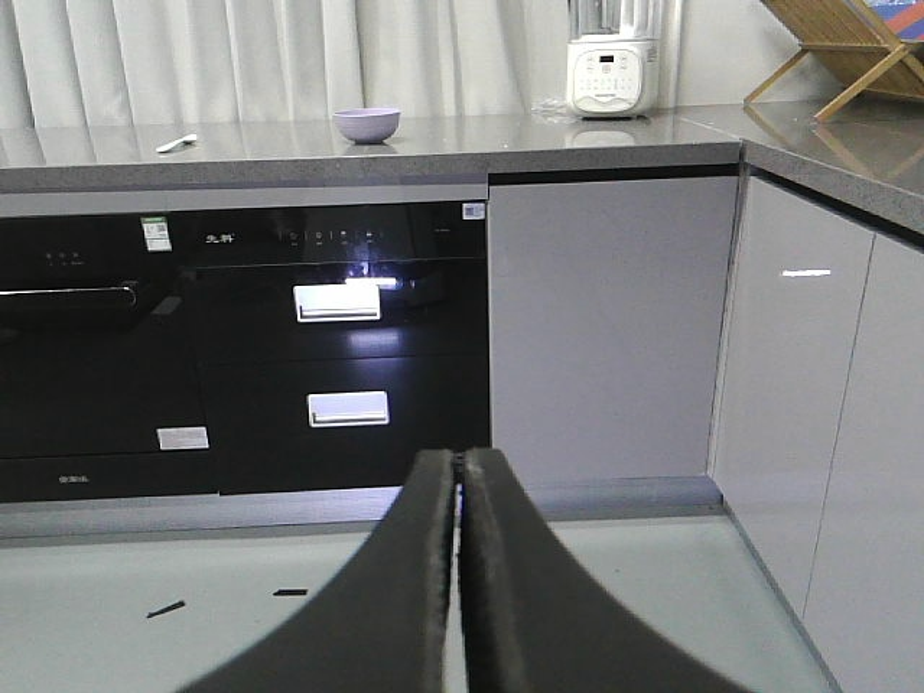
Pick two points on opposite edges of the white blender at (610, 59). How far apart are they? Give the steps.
Actual size ~ 19.3 cm
Edges: (568, 59), (657, 59)
Size in the image = 657 - 568 = 89 px
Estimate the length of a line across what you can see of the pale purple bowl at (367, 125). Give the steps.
Actual size ~ 11.5 cm
Edges: (339, 127), (398, 124)
Size in the image = sqrt((398 - 339)**2 + (127 - 124)**2) = 59 px
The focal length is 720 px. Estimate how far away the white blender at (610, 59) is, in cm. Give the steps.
Distance from the camera = focal length * actual size / size in the image = 720 * 19.3 / 89 = 156.1 cm
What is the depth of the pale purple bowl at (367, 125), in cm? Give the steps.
Distance from the camera = focal length * actual size / size in the image = 720 * 11.5 / 59 = 140.3 cm
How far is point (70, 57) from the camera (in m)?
1.81
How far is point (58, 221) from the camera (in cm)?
132.0
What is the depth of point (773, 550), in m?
1.24
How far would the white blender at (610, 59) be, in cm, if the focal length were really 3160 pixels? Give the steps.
Distance from the camera = focal length * actual size / size in the image = 3160 * 19.3 / 89 = 685.3 cm
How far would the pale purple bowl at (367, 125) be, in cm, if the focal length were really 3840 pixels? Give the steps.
Distance from the camera = focal length * actual size / size in the image = 3840 * 11.5 / 59 = 748.5 cm
